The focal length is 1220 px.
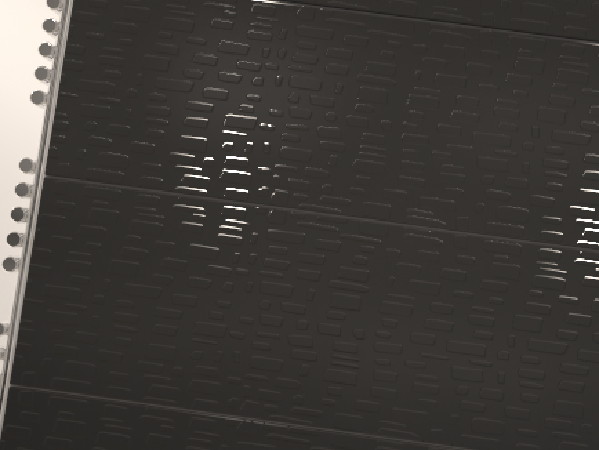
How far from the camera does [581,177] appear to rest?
1630 mm

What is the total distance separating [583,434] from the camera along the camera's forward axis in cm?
162

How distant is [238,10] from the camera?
166 cm

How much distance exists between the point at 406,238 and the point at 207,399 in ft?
1.11

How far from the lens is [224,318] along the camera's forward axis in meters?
1.65

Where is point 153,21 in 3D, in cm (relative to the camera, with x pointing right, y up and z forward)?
(-20, 28, 167)

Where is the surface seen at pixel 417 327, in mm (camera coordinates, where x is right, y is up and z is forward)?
(157, -135, 1638)

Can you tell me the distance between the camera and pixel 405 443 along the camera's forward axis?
5.37ft

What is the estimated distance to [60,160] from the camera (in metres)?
1.67

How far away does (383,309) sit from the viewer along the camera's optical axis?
1641mm

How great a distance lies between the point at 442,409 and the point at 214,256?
36 centimetres

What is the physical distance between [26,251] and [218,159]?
1.01 feet

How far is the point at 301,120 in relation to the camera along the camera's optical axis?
1.65 meters

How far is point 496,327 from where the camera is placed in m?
1.63

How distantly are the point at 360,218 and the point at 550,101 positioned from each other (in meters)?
0.30

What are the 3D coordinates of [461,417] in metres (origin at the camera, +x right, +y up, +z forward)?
(0.21, -0.25, 1.63)

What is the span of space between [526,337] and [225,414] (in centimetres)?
41

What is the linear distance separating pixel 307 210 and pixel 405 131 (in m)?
0.17
